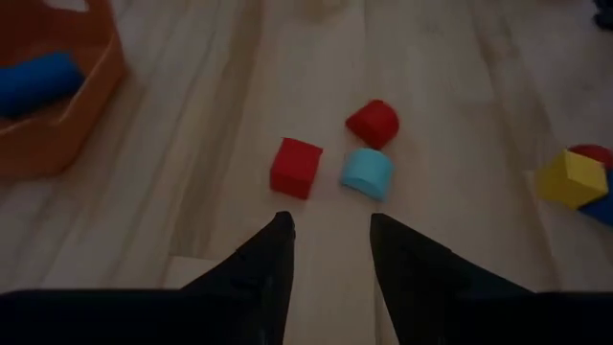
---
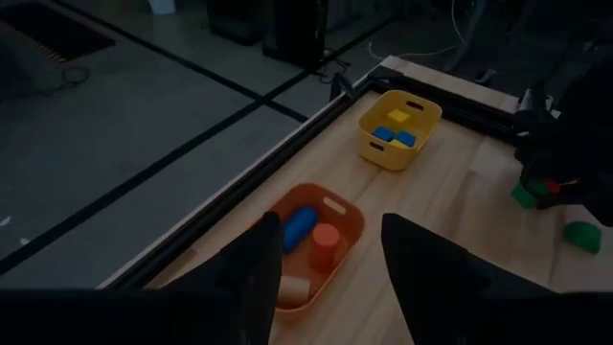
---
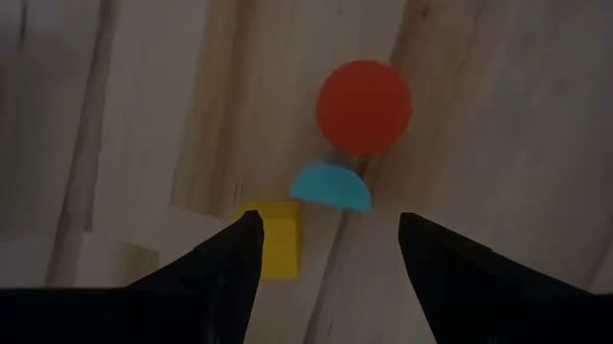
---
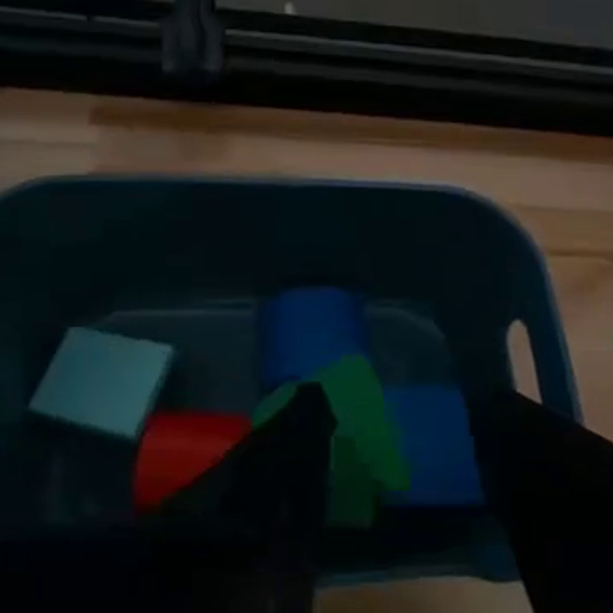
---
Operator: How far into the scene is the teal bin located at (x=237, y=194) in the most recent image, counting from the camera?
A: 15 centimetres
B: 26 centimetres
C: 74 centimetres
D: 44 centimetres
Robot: A
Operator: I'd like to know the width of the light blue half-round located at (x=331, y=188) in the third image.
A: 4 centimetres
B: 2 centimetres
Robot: B
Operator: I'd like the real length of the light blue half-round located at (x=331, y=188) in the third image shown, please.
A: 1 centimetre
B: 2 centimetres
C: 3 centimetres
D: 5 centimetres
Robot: C
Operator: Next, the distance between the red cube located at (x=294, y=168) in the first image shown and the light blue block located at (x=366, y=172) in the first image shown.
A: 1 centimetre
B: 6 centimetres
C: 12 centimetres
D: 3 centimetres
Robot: B
